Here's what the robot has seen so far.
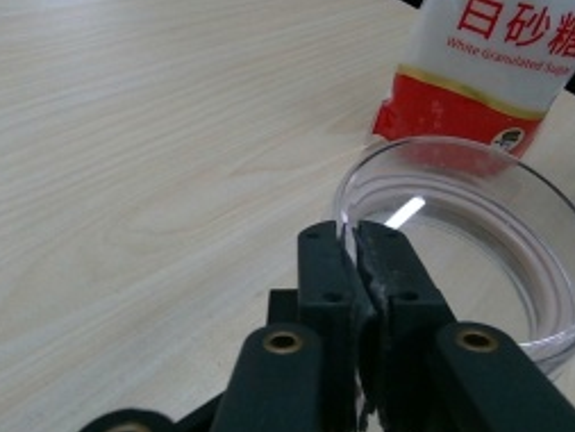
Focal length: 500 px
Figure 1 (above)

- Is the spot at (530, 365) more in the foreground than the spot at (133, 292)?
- Yep.
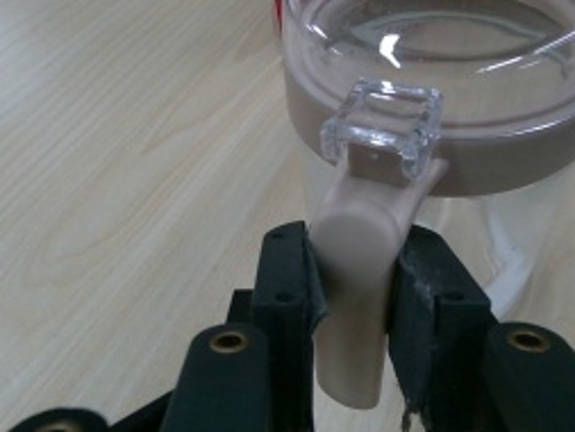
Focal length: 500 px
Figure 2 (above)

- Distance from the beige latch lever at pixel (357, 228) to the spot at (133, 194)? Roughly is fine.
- 7 inches.
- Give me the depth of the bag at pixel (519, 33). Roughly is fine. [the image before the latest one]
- 10 inches.
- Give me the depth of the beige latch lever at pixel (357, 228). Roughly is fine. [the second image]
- 3 inches.
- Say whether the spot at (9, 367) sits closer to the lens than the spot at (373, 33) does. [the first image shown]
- Yep.
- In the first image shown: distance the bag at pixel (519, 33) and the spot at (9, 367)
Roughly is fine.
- 11 inches.
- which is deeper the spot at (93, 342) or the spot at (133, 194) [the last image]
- The spot at (133, 194).
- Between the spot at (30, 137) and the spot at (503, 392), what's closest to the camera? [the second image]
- The spot at (503, 392).
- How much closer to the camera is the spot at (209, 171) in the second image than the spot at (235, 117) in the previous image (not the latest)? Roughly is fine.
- 4 inches.
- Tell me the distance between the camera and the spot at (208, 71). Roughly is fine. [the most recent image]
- 11 inches.
